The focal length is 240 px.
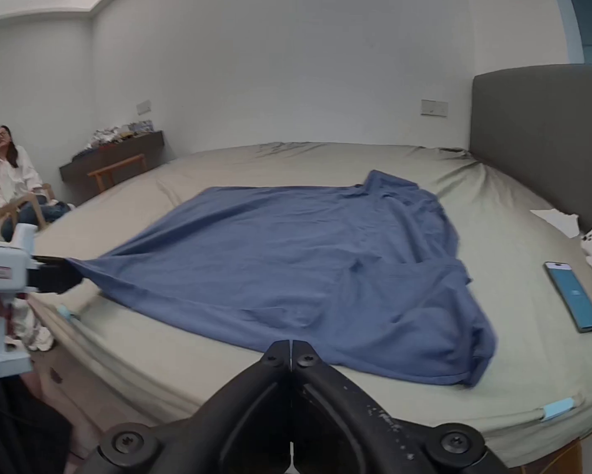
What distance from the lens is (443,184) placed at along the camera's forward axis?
64.9cm

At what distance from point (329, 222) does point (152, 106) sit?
1971mm

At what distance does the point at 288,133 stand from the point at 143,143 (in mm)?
1129

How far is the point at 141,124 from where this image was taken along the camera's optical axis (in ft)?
5.199

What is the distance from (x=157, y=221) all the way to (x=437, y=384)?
0.640m

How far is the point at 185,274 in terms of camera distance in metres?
0.356

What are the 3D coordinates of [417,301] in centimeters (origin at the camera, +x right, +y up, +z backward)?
(14.7, -7.9, -25.7)

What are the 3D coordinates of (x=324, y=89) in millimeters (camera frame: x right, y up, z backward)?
(176, 912, -1273)

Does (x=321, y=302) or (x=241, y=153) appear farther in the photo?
(x=241, y=153)

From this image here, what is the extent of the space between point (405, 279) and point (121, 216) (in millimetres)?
803

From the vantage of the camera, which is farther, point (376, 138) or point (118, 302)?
point (376, 138)

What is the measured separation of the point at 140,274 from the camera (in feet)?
1.181

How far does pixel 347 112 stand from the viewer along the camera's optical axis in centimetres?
131.3

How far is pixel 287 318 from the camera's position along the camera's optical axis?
268 millimetres

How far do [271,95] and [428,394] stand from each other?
162.7 cm

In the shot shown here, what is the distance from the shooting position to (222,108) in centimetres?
146.9

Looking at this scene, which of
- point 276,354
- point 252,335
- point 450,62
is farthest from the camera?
point 450,62

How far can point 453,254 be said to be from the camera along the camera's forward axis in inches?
13.77

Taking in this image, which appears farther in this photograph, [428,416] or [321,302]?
[321,302]

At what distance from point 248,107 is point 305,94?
402 mm

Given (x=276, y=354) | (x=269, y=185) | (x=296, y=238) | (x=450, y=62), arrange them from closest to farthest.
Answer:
(x=276, y=354), (x=296, y=238), (x=269, y=185), (x=450, y=62)

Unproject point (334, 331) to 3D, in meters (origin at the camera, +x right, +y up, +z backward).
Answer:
(0.043, -0.105, -0.248)

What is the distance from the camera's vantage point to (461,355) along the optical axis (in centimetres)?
18.6
